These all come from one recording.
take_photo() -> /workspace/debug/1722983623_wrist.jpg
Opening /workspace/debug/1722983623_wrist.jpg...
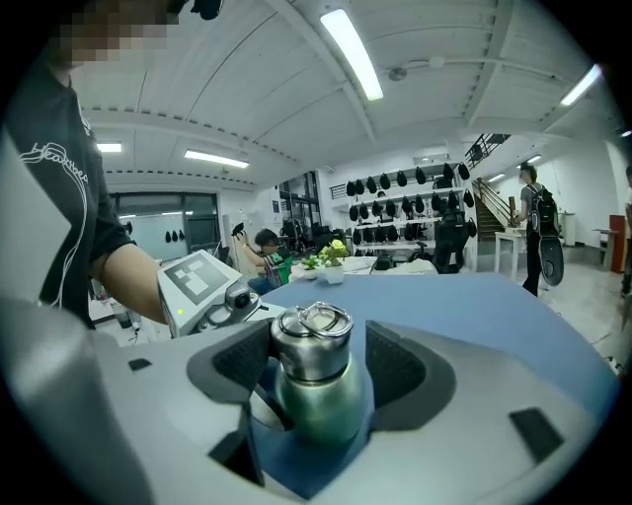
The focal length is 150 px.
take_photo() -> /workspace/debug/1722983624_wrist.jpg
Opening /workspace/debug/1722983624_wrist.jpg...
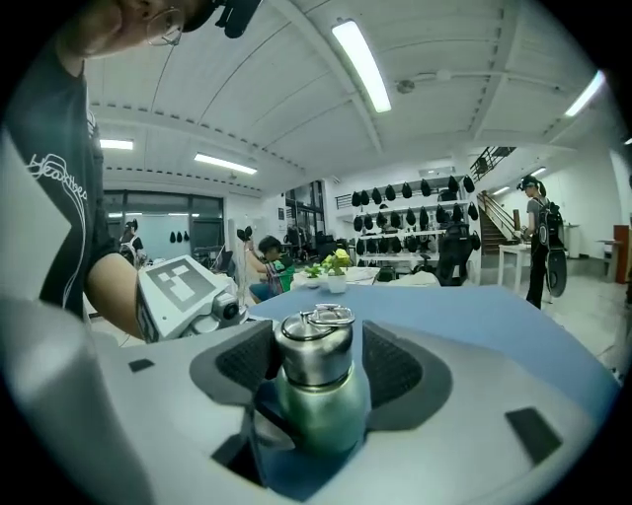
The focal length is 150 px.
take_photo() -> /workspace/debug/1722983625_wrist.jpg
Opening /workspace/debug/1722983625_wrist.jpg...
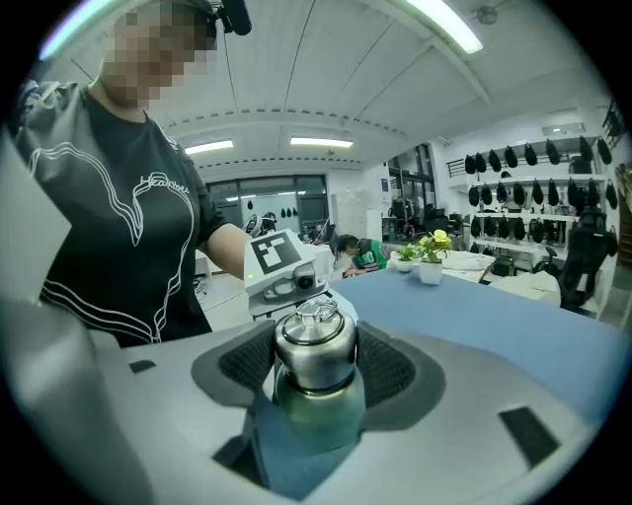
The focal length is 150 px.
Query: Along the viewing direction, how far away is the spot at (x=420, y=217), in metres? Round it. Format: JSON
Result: {"answer_m": 5.0}
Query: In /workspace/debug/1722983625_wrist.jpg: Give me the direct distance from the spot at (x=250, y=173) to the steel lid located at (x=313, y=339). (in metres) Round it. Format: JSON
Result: {"answer_m": 4.6}
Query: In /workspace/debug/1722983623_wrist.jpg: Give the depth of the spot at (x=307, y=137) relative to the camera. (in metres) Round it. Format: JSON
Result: {"answer_m": 2.4}
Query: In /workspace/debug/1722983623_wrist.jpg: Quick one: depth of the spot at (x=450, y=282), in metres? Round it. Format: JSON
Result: {"answer_m": 0.4}
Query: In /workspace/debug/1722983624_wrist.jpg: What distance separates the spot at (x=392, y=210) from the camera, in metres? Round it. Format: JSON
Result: {"answer_m": 2.1}
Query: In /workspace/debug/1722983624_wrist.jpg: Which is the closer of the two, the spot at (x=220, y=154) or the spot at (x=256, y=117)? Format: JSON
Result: {"answer": "spot at (x=256, y=117)"}
